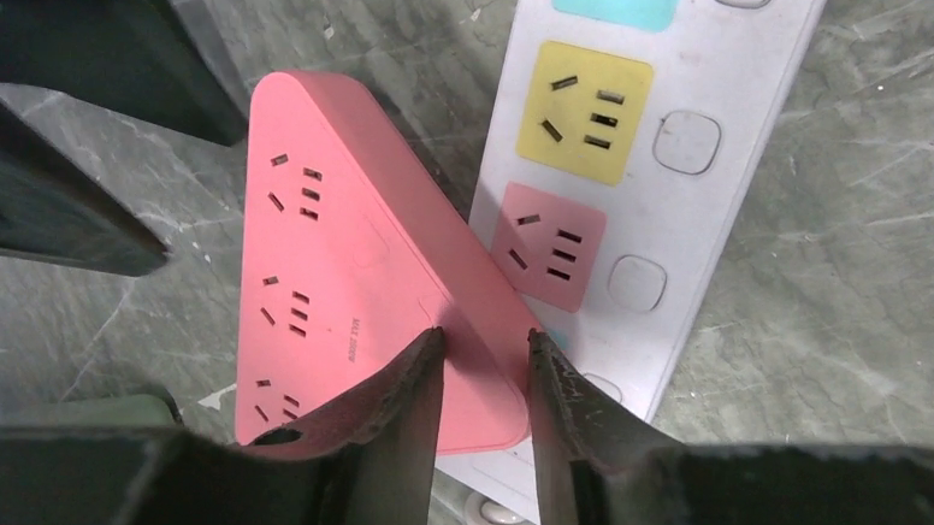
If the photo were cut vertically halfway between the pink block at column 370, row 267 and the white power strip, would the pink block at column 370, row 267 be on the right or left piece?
Left
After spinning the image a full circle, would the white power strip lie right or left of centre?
Right
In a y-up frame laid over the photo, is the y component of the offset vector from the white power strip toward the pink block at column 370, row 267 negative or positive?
Negative
